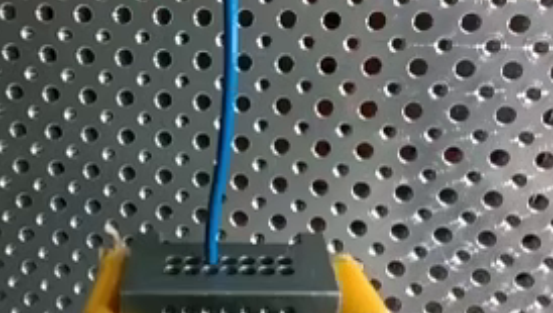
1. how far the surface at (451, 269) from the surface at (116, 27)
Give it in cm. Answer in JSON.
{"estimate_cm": 20.4}
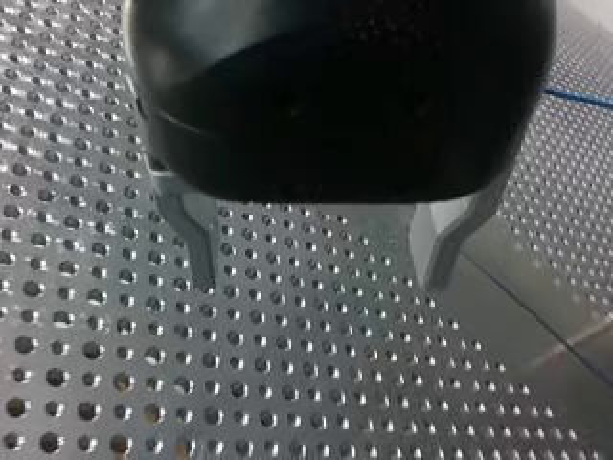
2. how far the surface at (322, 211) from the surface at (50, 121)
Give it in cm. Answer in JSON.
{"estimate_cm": 17.4}
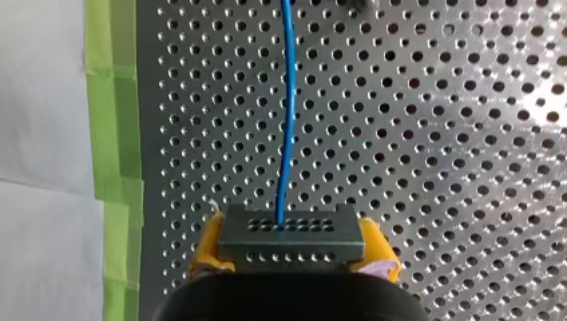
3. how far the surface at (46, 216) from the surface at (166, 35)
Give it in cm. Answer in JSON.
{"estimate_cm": 22.5}
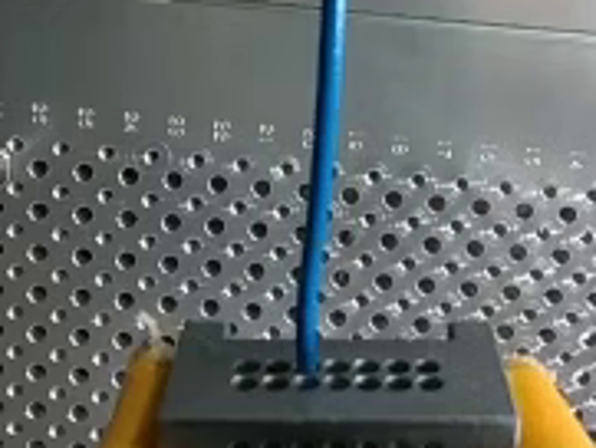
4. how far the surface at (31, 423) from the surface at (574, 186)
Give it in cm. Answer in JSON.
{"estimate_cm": 28.0}
